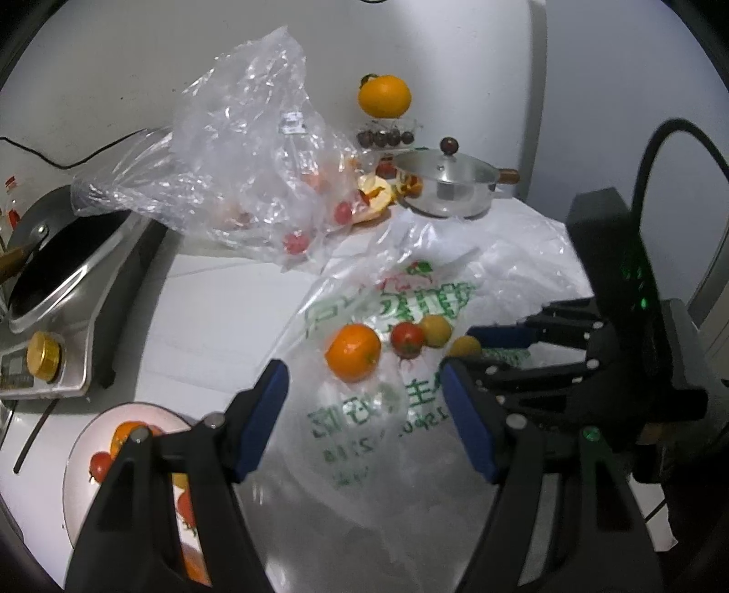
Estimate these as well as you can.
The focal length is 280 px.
Q: What's the depth of the spot at <552, 190> in this frame (centimeters)? Digits only.
A: 50.1
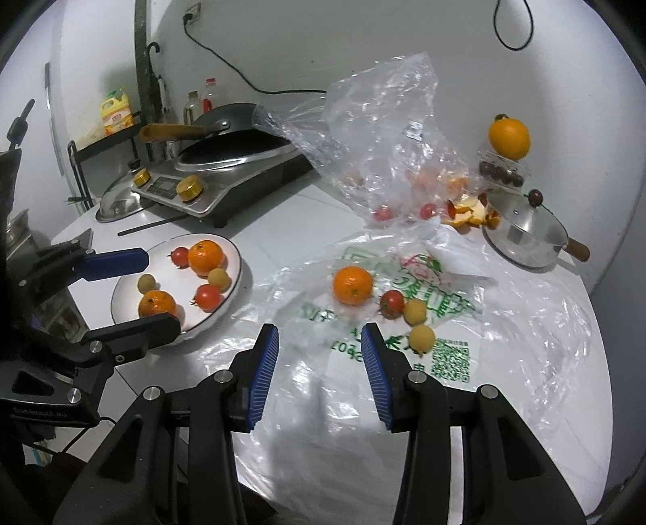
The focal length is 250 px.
Q: What's the depth of the spot at <265, 245> in this frame (centimeters)? Digits only.
A: 34.8
